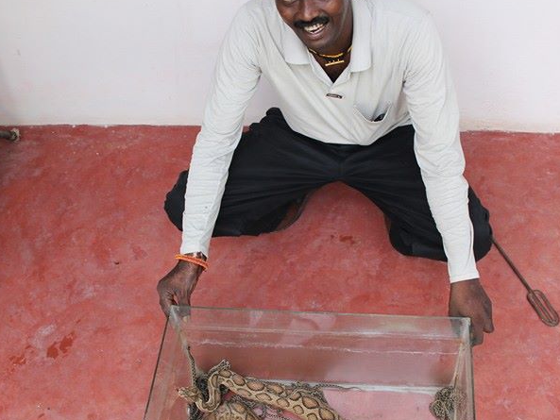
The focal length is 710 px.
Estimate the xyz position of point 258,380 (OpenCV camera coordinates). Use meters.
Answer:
(-0.06, 0.51, 2.14)

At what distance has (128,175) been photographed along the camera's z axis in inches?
116

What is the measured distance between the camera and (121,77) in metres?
2.99

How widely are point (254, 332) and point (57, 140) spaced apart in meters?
1.54

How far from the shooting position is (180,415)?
2.03 meters

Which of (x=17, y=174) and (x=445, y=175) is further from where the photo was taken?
(x=17, y=174)

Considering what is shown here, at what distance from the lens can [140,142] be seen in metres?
3.09

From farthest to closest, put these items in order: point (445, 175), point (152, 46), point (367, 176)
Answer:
point (152, 46) > point (367, 176) > point (445, 175)

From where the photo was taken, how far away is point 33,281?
260 centimetres

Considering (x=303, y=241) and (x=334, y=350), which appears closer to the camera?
(x=334, y=350)

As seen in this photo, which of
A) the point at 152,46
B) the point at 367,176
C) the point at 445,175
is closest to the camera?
the point at 445,175

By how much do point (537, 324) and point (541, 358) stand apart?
13cm

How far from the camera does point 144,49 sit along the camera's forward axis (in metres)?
2.88

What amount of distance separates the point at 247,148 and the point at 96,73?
3.10 ft

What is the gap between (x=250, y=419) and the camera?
2065 mm

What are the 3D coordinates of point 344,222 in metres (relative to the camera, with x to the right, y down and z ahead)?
(0.24, 0.05, 2.65)

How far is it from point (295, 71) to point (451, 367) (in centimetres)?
98

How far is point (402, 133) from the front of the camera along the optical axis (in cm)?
237

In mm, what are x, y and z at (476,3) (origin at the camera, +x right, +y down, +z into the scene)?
(706, -743, 2540)

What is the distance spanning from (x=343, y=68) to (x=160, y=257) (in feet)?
3.37

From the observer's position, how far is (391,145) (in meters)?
2.32

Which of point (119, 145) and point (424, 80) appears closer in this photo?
point (424, 80)

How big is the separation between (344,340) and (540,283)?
771 mm
